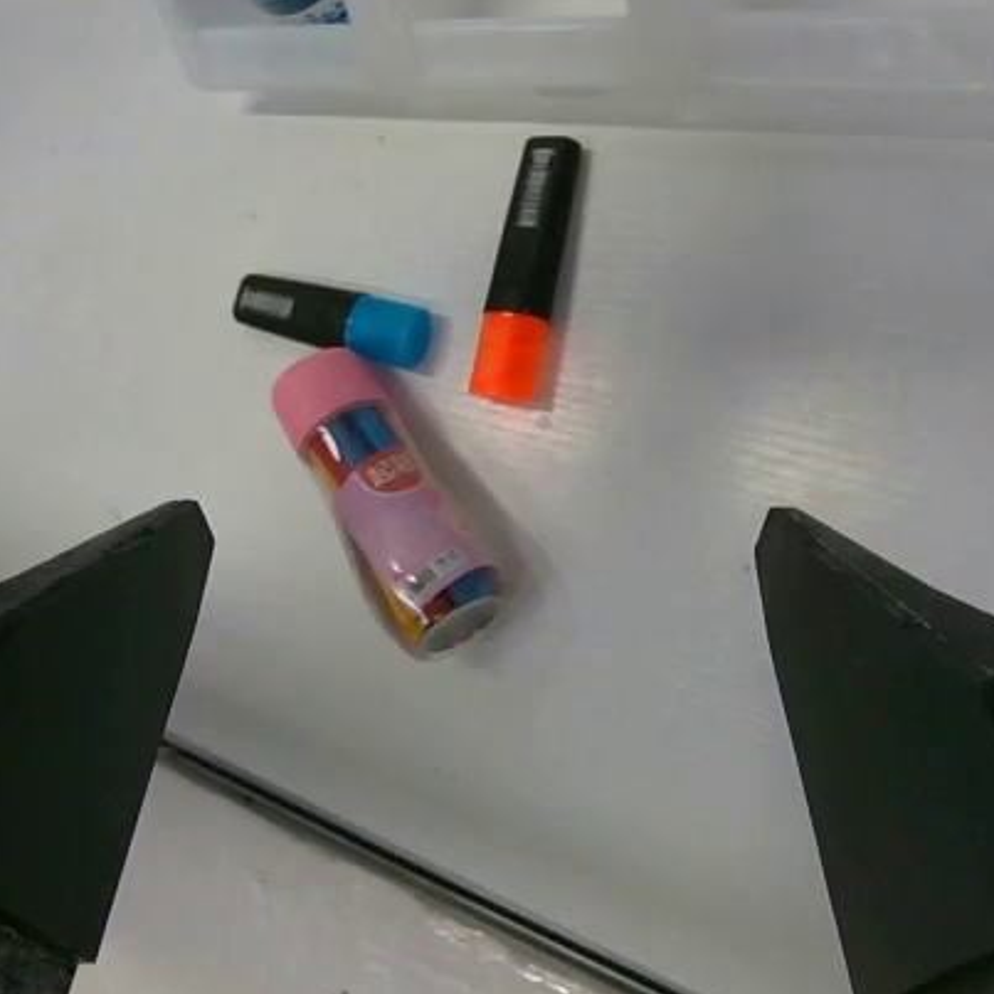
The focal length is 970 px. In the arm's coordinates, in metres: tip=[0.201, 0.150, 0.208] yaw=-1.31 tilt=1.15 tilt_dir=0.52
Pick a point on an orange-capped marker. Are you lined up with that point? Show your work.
Orange-capped marker: pixel (519, 324)
Spot straight below the gripper: (793, 572)
Offset right in the image ≈ -0.093 m
Offset up in the image ≈ 0.093 m
Image right, in the arm's axes = (cos(yaw), sin(yaw)) = (cos(-1.31), sin(-1.31)) = (0.258, -0.966)
Image up, in the arm's axes = (-sin(yaw), cos(yaw)) = (0.966, 0.258)
Move = offset right × image right + offset up × image up = -0.093 × (0.258, -0.966) + 0.093 × (0.966, 0.258) = (0.066, 0.114) m
Goal = tip + move = (0.201, 0.150) + (0.066, 0.114) = (0.267, 0.264) m
Distance to move = √(0.066² + 0.114²) = 0.132 m
Lined up (within 0.02 m)? 0.132 ≥ 0.02, so no
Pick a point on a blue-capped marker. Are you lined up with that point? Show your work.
Blue-capped marker: pixel (386, 331)
Spot straight below the gripper: (793, 572)
Offset right in the image ≈ -0.154 m
Offset up in the image ≈ 0.098 m
Image right, in the arm's axes = (cos(yaw), sin(yaw)) = (cos(-1.31), sin(-1.31)) = (0.258, -0.966)
Image up, in the arm's axes = (-sin(yaw), cos(yaw)) = (0.966, 0.258)
Move = offset right × image right + offset up × image up = -0.154 × (0.258, -0.966) + 0.098 × (0.966, 0.258) = (0.055, 0.174) m
Goal = tip + move = (0.201, 0.150) + (0.055, 0.174) = (0.256, 0.324) m
Distance to move = √(0.055² + 0.174²) = 0.182 m
Lined up (within 0.02 m)? 0.182 ≥ 0.02, so no
